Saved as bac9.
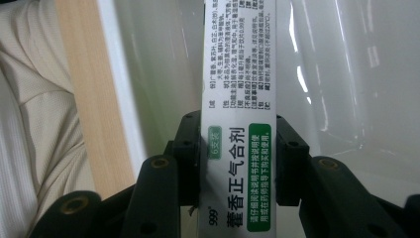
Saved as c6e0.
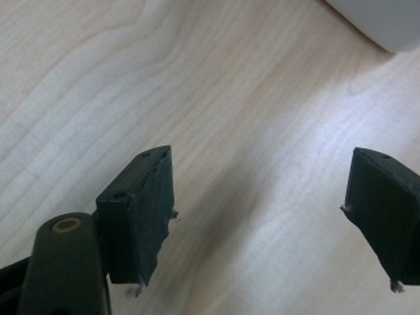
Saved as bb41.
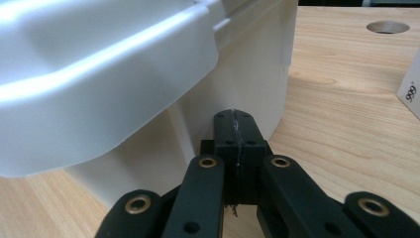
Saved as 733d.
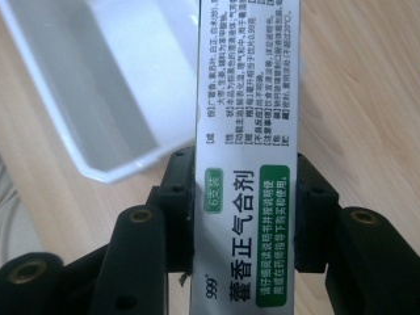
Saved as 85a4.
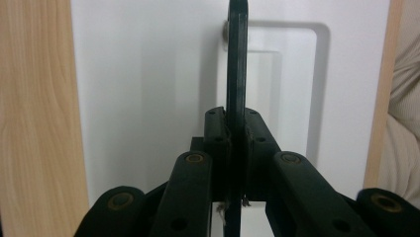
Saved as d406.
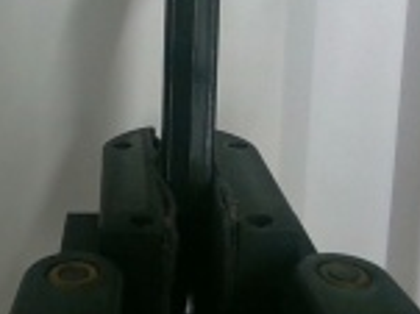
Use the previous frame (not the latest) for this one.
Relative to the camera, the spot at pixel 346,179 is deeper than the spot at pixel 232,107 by 207 mm.
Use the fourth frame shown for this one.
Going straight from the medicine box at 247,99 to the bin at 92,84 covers 298 mm.
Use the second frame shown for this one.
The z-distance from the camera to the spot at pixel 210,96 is 156 mm.
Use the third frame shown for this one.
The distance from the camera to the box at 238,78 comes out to 106 mm.
